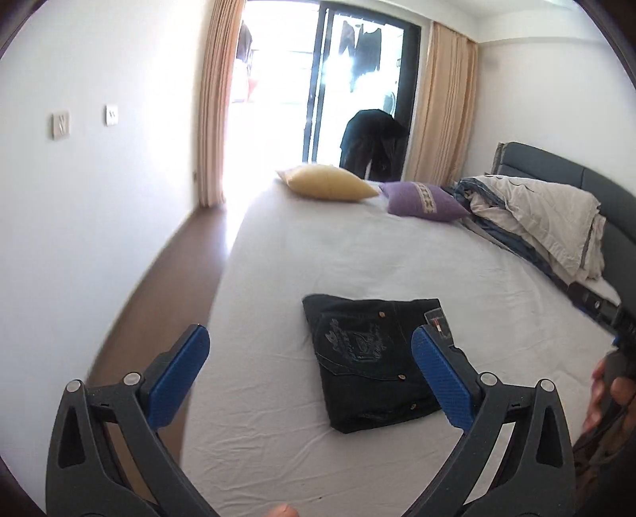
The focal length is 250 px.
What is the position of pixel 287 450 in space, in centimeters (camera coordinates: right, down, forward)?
(-2.9, 23.3, 22.0)

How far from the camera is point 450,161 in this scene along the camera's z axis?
208.5 cm

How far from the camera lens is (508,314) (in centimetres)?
47.2

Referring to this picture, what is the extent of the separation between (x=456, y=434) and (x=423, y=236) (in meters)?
0.705

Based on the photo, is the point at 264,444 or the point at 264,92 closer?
the point at 264,444

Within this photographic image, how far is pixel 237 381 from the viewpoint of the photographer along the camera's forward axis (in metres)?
0.295

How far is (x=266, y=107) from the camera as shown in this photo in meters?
2.944

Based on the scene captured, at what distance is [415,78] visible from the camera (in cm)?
208.1

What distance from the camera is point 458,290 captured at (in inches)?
21.54

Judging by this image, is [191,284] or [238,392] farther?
[191,284]

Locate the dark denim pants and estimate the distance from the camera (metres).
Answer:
(378, 362), 0.309 metres

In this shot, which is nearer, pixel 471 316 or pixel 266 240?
pixel 471 316

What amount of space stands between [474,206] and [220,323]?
1236 millimetres

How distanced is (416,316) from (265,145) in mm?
3383

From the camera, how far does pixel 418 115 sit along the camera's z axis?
6.571ft

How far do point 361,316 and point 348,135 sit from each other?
2.189 meters

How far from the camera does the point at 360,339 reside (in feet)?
1.117

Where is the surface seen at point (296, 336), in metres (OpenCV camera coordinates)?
(-0.024, 0.133, 0.380)
